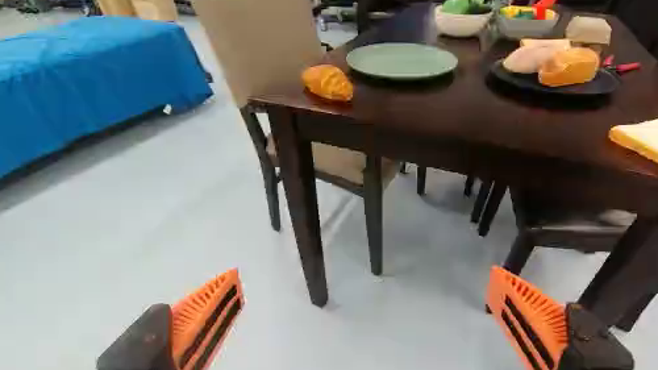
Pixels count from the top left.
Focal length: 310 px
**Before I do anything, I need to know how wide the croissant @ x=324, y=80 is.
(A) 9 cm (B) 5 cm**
A

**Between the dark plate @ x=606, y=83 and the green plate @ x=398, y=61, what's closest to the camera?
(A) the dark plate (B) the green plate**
A

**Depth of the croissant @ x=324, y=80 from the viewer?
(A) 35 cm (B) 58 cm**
B

